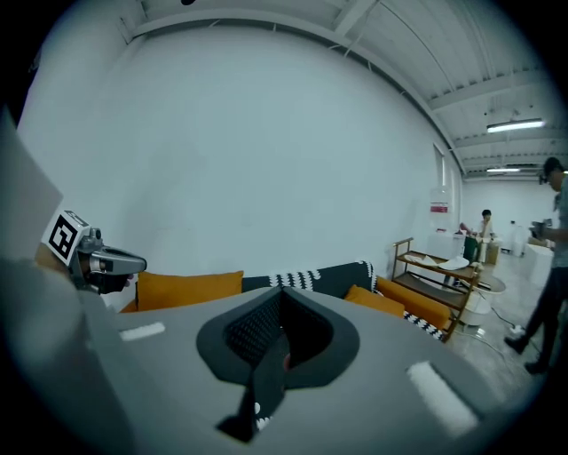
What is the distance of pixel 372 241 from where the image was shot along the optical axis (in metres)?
0.945

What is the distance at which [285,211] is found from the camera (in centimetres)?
72.9

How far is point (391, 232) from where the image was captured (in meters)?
1.015

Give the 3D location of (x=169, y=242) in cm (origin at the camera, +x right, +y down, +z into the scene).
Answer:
(-59.7, 10.0, 56.8)

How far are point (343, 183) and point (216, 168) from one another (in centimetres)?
75.4

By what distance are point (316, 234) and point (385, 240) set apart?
0.719 m

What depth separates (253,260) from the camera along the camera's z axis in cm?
70.1

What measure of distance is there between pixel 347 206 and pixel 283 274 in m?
0.595

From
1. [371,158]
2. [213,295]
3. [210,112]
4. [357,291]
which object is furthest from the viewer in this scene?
[371,158]

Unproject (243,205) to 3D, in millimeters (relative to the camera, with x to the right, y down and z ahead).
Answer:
(-210, -89, 666)

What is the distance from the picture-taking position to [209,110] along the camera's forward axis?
0.555 metres

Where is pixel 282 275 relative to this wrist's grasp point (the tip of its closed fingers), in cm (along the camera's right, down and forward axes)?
(-0.4, 24.9, 62.6)

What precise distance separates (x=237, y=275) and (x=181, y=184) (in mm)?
531

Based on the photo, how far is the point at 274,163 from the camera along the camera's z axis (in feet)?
2.258

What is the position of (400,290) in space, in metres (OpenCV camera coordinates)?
(0.759, 0.440, 0.657)

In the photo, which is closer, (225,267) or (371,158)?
(225,267)

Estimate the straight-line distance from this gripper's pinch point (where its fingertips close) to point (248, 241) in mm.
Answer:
610

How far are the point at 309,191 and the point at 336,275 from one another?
55.7 centimetres

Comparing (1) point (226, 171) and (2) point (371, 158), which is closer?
(1) point (226, 171)

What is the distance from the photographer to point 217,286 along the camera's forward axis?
51.0cm

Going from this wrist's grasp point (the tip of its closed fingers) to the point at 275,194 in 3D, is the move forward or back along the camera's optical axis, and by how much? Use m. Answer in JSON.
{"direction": "forward", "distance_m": 0.599}

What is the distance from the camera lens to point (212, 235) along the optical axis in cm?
63.3

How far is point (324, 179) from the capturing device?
0.777 meters

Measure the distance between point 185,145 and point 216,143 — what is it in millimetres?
175

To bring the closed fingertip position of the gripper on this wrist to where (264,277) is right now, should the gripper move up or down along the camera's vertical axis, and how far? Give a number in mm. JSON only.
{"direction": "down", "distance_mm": 251}

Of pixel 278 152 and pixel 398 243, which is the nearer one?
pixel 278 152

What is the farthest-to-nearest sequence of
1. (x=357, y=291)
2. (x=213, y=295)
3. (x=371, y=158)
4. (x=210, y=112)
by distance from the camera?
(x=371, y=158) → (x=357, y=291) → (x=210, y=112) → (x=213, y=295)
